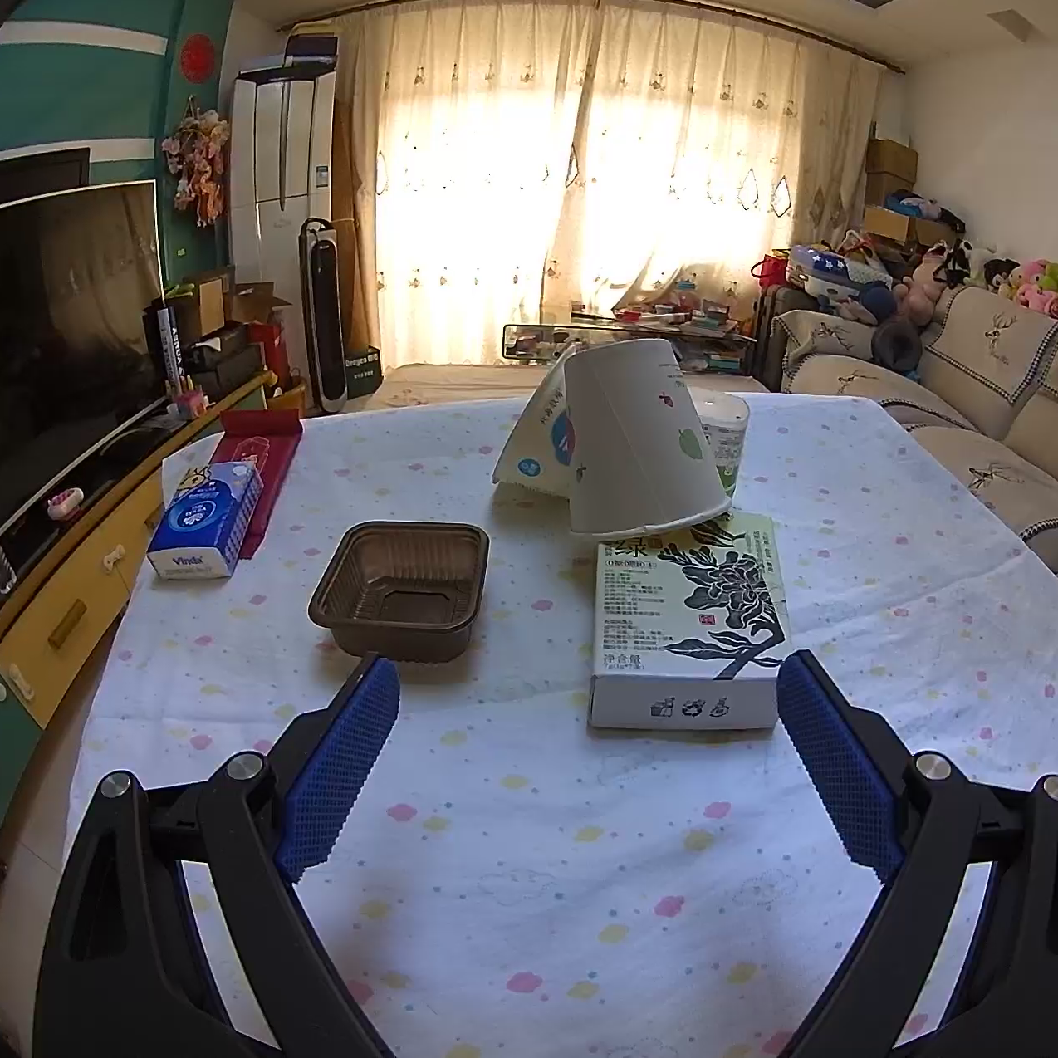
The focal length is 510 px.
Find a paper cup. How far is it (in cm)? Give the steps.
Location: (644, 463)
Endpoints: (615, 343), (653, 533)
Size in the image = sqrt((653 - 615)**2 + (533 - 343)**2) = 194 px
Physical size ~ 8.5 cm
Depth = focal length * physical size / size in the image = 510 * 8.5 / 194 = 22.3 cm
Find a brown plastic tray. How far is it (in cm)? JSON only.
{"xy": [399, 587], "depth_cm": 23.3}
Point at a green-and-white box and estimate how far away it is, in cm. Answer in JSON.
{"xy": [694, 644], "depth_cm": 17.3}
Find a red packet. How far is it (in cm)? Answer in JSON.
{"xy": [265, 437], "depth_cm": 30.9}
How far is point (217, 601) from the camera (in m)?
0.211
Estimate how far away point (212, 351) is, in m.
1.411
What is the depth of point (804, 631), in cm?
22.5
